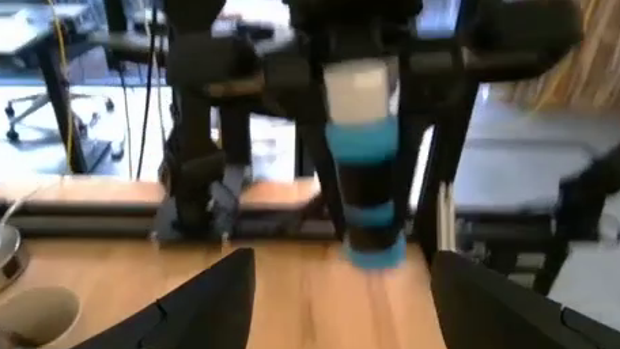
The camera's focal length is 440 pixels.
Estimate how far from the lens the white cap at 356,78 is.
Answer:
approximately 181 millimeters
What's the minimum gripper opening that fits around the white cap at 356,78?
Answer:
approximately 26 millimeters
